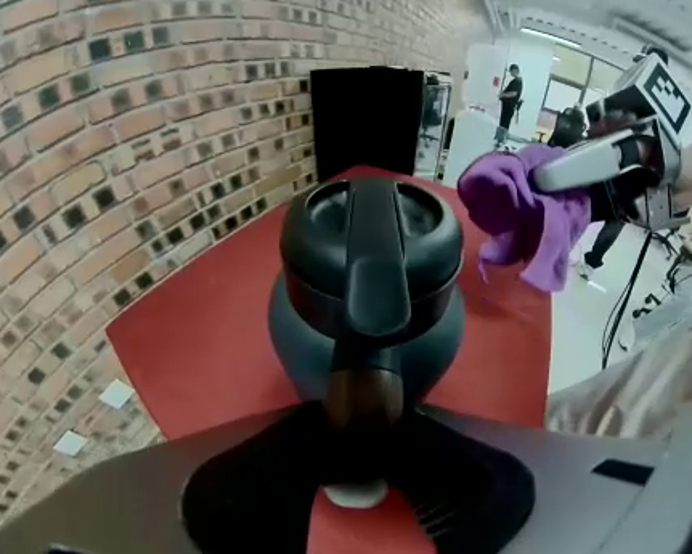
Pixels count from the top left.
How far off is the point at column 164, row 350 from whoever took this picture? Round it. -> 28 cm
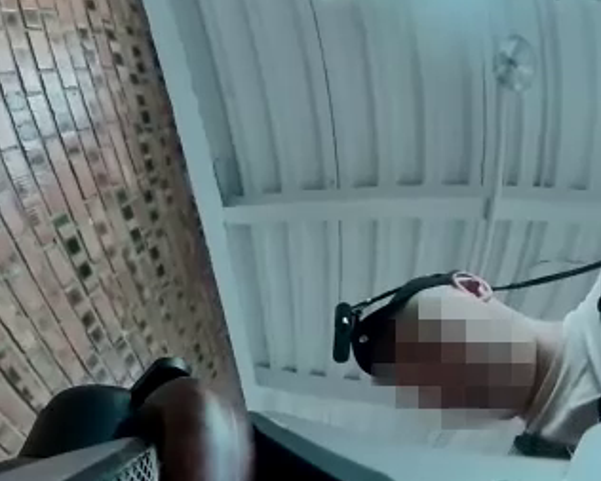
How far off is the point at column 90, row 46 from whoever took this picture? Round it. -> 62 cm
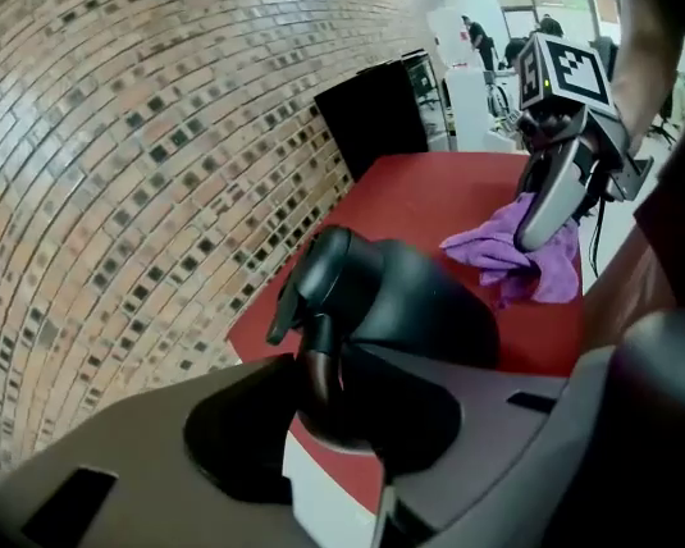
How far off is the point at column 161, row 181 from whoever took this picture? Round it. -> 36 cm
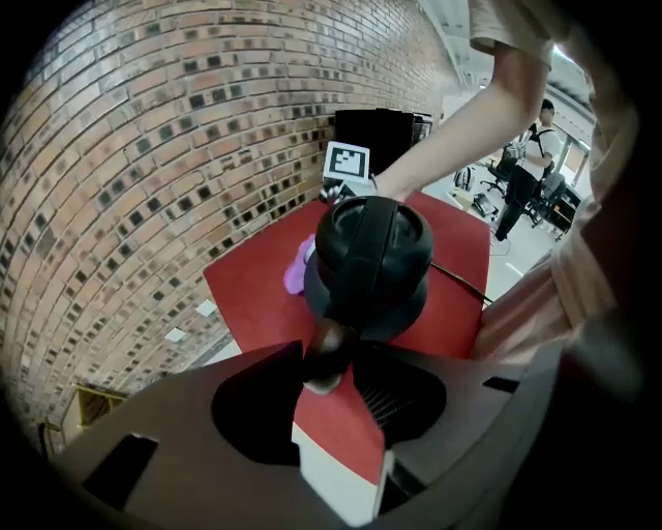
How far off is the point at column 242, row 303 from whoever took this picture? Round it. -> 31 cm
